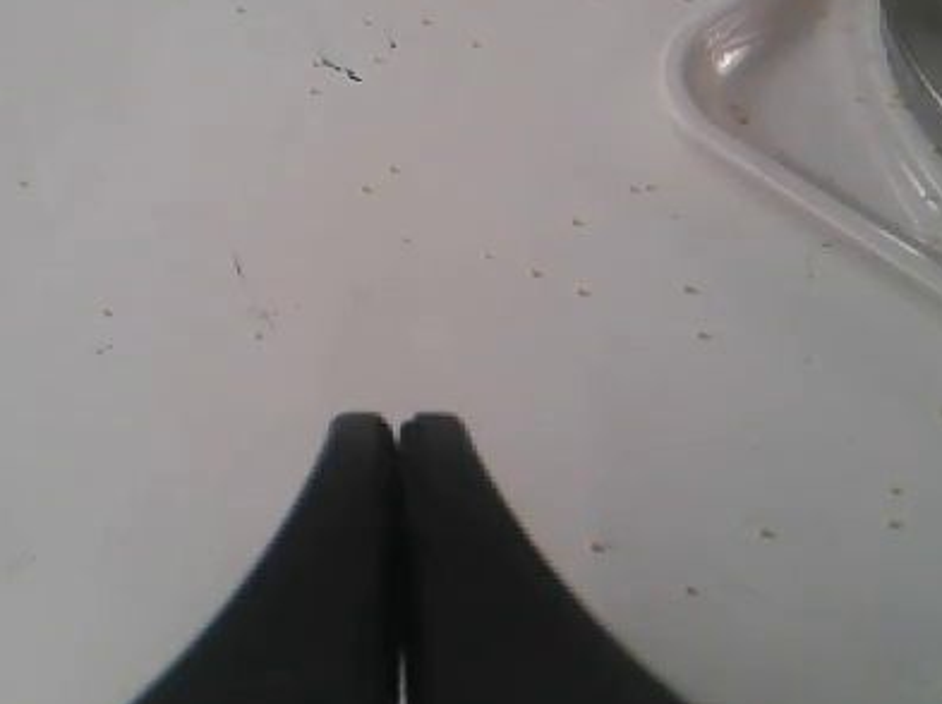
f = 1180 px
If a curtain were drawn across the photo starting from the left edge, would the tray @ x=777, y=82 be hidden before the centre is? no
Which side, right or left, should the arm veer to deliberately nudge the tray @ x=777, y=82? right
